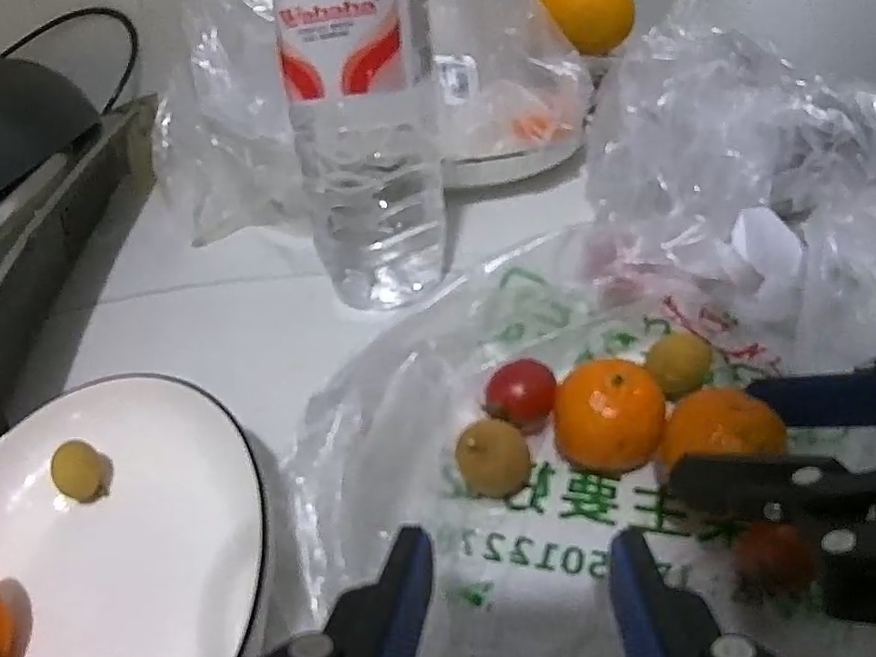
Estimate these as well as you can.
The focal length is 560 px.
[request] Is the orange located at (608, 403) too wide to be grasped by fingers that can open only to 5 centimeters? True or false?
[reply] False
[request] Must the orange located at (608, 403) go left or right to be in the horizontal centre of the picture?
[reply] Left
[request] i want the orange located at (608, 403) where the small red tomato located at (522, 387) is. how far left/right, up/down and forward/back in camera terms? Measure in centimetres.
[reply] 2.8 centimeters to the left, then 0.6 centimeters up, then 1.7 centimeters forward
